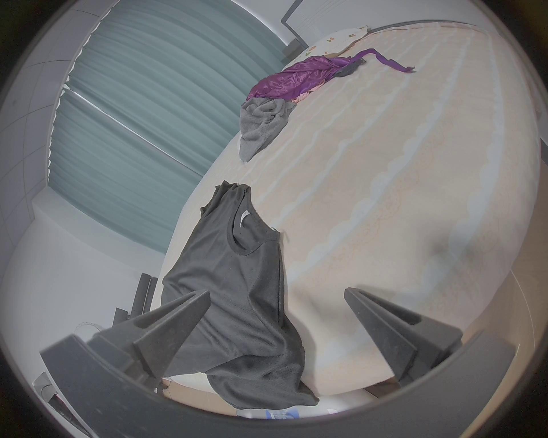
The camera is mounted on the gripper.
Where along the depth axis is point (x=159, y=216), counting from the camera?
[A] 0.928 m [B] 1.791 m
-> [B] 1.791 m
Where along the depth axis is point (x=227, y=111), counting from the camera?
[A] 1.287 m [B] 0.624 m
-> [A] 1.287 m
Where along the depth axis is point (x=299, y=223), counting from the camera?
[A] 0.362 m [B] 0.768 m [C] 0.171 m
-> [C] 0.171 m
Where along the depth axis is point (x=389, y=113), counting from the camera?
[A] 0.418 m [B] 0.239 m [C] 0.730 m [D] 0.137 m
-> [D] 0.137 m
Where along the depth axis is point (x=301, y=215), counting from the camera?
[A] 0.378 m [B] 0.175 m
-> [B] 0.175 m
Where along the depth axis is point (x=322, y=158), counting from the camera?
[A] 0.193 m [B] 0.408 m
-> [A] 0.193 m
